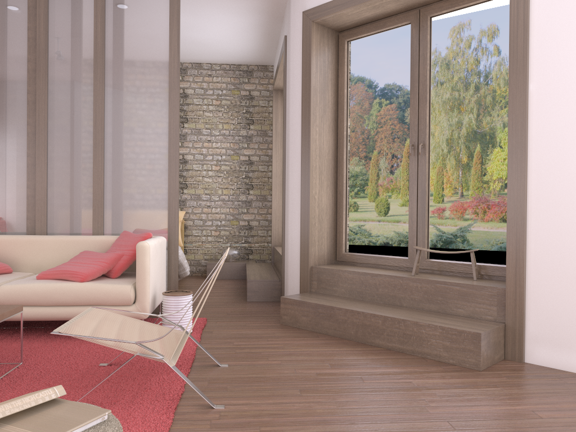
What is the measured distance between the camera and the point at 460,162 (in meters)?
4.03

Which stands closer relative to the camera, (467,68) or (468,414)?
(468,414)

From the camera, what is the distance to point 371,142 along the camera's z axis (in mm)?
4636

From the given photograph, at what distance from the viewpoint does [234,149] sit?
7.65 metres

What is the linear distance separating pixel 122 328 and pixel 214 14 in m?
4.13

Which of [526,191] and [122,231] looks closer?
[526,191]

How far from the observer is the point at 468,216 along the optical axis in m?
3.98

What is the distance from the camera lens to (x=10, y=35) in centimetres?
473

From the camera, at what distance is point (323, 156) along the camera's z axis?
4.77 meters

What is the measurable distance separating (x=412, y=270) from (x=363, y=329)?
2.17ft

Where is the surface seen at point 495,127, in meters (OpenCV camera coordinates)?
(1.60, -0.68, 3.83)

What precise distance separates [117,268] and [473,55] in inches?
130

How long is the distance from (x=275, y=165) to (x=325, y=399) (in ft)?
16.3

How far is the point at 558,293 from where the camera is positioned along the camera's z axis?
10.4 feet

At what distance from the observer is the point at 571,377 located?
3.02 m

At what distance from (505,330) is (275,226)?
4.27m

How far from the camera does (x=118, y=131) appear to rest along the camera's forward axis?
474 cm

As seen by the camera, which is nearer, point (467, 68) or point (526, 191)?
point (526, 191)

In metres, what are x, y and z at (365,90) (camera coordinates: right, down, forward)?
(0.73, -1.18, 4.68)

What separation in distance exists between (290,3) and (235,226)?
11.9 ft

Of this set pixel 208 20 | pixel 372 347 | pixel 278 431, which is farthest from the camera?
pixel 208 20

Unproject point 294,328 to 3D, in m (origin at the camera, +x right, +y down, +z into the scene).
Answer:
(0.05, 0.95, 4.23)

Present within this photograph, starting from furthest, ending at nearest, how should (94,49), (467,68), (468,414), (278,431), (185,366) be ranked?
(94,49), (467,68), (185,366), (468,414), (278,431)
